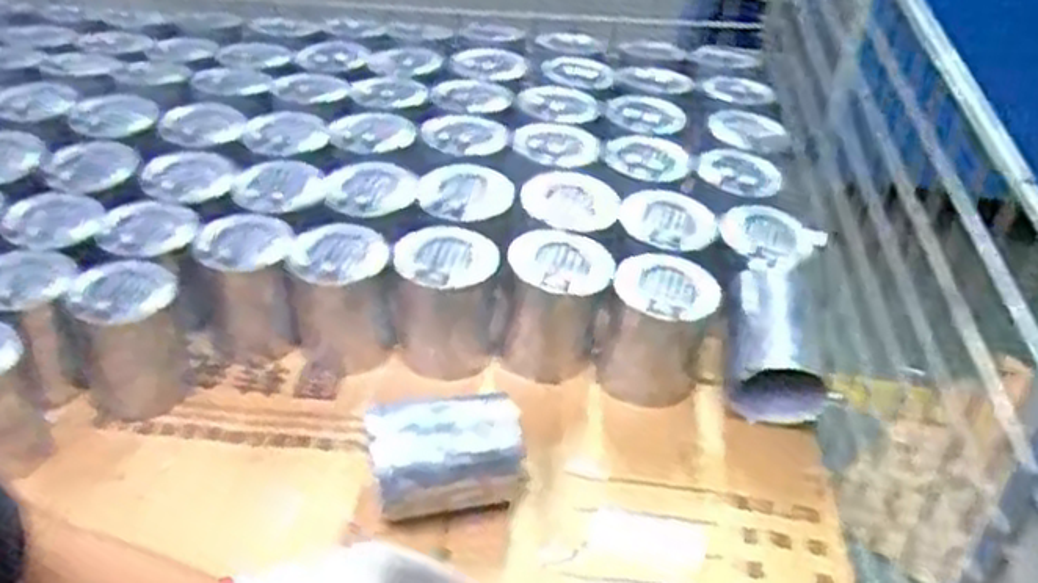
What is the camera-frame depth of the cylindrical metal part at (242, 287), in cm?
101.7
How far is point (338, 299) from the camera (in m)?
0.959
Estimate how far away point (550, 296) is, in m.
0.969
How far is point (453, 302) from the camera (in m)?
0.971
